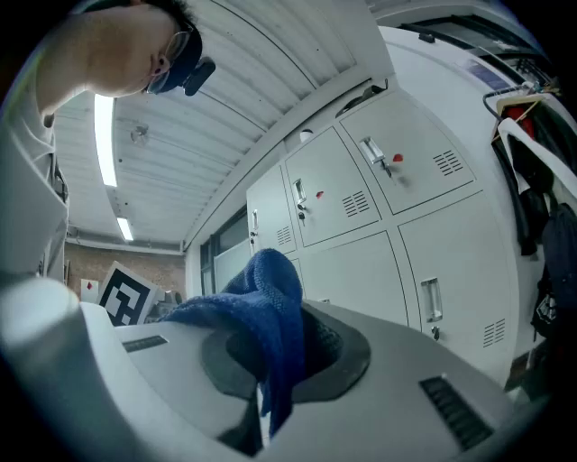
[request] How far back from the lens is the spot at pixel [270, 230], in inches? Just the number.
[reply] 24.1
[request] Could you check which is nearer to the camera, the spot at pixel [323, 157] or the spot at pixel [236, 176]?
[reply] spot at pixel [323, 157]
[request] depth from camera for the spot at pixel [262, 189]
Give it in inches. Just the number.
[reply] 27.5
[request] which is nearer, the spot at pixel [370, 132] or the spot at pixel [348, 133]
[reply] spot at pixel [370, 132]
